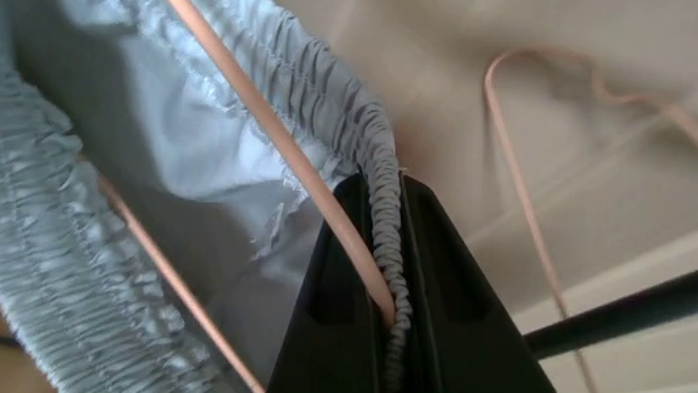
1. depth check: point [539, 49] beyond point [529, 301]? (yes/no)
no
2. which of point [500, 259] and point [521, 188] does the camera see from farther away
point [500, 259]
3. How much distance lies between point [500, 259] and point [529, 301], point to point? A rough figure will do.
about 169 mm
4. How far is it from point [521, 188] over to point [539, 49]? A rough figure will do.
about 166 mm
